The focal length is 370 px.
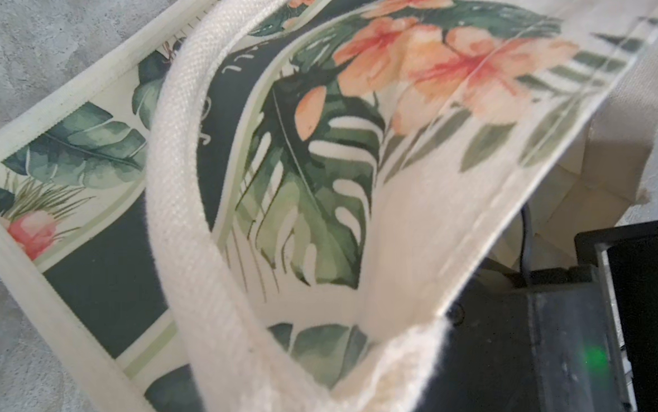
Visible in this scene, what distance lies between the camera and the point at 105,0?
0.35 m

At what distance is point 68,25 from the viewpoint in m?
0.34

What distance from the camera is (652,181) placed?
39.1cm

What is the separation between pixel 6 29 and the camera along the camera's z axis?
1.095 ft

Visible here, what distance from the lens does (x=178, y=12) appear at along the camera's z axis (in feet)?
1.16

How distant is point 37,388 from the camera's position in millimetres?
274

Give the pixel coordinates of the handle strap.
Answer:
[230, 335]

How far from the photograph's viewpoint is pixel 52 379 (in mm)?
276
